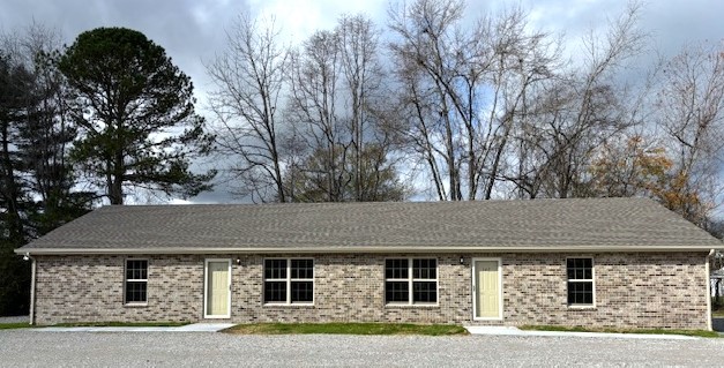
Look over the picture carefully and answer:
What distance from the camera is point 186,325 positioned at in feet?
63.0

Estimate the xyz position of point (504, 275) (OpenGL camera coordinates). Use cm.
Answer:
(389, -250, -1930)

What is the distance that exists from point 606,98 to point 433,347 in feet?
69.8

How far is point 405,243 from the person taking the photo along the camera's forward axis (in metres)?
19.6

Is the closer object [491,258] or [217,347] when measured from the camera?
[217,347]

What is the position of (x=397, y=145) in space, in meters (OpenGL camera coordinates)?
(1.75, 1.86, -34.34)

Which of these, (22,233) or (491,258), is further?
(22,233)

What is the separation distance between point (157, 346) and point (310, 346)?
311 centimetres

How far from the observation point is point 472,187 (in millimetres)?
32781

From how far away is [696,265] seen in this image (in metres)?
18.7

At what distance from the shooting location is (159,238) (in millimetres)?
20938

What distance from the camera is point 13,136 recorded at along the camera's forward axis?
1324 inches

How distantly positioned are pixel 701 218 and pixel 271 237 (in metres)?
24.9

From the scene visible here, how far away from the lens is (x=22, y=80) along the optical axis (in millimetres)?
32938

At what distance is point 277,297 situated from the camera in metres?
20.1

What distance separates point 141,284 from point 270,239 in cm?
398

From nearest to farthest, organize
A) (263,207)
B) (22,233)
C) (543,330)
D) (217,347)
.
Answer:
(217,347), (543,330), (263,207), (22,233)

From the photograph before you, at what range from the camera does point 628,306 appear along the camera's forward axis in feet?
61.7

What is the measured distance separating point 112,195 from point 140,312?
12328mm

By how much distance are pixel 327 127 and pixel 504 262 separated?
18.2m

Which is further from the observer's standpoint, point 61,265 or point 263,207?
point 263,207

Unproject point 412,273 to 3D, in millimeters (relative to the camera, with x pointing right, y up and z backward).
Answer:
(1423, -2523, -19719)

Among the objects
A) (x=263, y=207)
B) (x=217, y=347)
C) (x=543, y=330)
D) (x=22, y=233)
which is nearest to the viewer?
(x=217, y=347)
